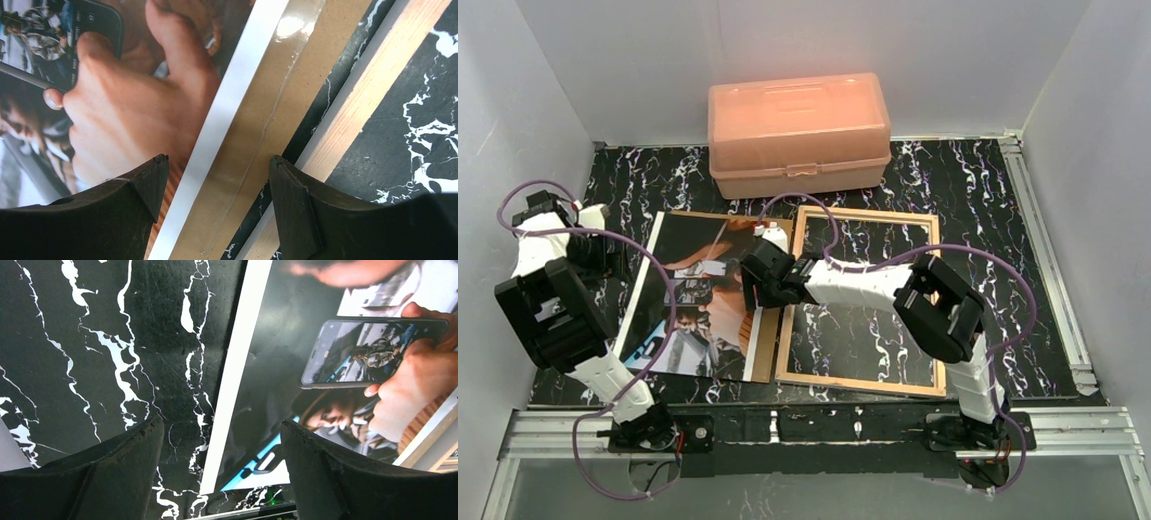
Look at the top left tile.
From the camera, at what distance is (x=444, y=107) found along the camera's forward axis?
0.409ft

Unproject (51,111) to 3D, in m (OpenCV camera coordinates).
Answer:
(-0.138, -0.016, 0.179)

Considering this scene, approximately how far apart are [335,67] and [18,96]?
23.2 cm

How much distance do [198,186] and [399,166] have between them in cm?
12.9

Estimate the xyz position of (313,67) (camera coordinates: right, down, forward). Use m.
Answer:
(0.046, -0.036, 0.129)

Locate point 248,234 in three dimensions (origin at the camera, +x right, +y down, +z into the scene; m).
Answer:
(0.015, 0.076, 0.176)

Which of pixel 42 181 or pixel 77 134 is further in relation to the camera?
pixel 42 181

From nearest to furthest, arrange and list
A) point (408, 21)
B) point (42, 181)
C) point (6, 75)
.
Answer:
point (408, 21) → point (6, 75) → point (42, 181)

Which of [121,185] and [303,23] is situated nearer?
[121,185]

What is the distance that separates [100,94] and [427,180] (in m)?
0.218

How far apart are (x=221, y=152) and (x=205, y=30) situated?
3.00 inches

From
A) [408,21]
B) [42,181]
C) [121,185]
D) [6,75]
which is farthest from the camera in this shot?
[42,181]

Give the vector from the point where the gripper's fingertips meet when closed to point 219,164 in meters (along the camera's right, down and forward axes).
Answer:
(0.001, 0.004, 0.011)

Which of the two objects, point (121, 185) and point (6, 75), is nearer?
point (121, 185)

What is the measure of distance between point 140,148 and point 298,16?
5.25 inches

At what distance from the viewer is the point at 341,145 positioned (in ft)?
0.442

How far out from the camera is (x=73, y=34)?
15.6 cm

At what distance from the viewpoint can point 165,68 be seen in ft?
0.486

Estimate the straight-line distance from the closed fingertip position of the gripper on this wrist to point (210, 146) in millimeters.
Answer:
12

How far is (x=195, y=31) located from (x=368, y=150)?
4.93 inches

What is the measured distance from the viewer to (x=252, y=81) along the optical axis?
0.138 m

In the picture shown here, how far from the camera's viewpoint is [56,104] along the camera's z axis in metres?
0.176

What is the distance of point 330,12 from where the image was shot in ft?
0.392

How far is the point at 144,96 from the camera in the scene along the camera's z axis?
157 millimetres

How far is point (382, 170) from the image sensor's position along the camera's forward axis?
0.142 m

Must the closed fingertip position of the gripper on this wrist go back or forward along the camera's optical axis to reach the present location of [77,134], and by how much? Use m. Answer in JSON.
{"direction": "forward", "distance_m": 0.031}

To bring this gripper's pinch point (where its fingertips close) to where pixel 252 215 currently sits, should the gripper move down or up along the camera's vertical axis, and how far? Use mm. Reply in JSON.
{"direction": "down", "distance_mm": 43}
